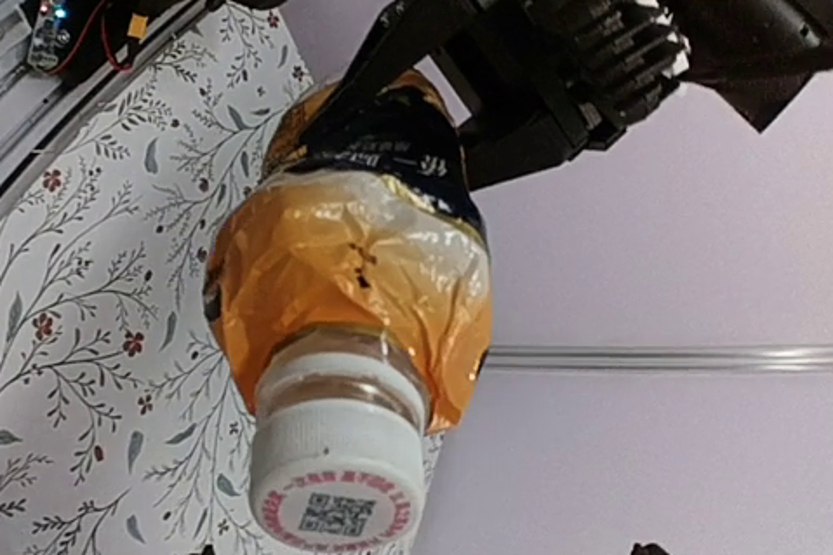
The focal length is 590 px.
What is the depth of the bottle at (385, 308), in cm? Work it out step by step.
Real size ≈ 5.3 cm
Edge pixels: (222, 347), (488, 285)
Apparent size = √((488 - 222)² + (347 - 285)²) = 273 px
Distance from the camera = focal length × real size / apparent size = 590 × 5.3 / 273 = 11.5 cm
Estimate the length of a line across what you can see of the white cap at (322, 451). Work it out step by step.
Real size ≈ 2.7 cm
Edge pixels: (253, 451), (421, 451)
Apparent size = 421 - 253 = 168 px
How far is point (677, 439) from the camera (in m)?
0.80
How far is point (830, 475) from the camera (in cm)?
66.6
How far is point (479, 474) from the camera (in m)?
0.87
